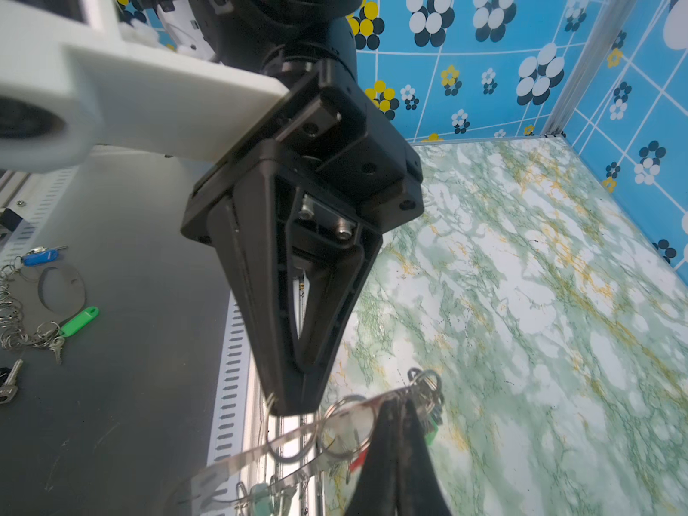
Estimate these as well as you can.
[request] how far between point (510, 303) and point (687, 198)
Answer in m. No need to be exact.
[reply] 0.40 m
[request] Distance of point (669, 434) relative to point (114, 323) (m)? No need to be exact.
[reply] 0.93 m
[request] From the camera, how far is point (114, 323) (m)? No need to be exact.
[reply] 0.57 m
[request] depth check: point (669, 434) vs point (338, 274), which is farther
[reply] point (669, 434)
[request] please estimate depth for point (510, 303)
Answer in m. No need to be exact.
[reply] 0.55 m
